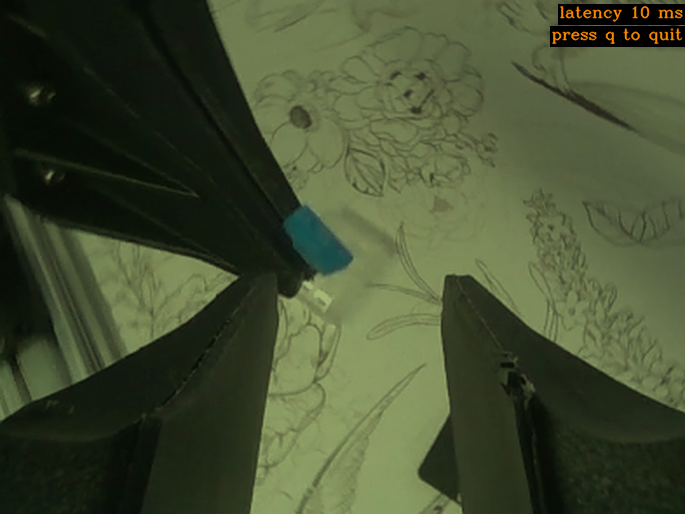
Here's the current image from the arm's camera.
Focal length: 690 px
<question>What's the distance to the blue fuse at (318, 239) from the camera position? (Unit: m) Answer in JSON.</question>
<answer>{"estimate_m": 0.178}</answer>
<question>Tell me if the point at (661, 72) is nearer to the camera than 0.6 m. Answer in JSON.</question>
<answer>{"estimate": true}</answer>
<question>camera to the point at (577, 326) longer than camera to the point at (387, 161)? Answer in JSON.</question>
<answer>{"estimate": false}</answer>
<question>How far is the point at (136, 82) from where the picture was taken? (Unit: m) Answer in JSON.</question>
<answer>{"estimate_m": 0.153}</answer>
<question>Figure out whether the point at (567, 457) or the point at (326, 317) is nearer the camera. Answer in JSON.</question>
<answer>{"estimate": "point at (567, 457)"}</answer>
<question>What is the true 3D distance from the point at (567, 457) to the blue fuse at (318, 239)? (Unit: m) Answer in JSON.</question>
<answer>{"estimate_m": 0.121}</answer>
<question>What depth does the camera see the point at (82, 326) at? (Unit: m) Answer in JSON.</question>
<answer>{"estimate_m": 0.483}</answer>
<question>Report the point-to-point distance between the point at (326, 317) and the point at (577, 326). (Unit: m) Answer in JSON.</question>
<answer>{"estimate_m": 0.152}</answer>
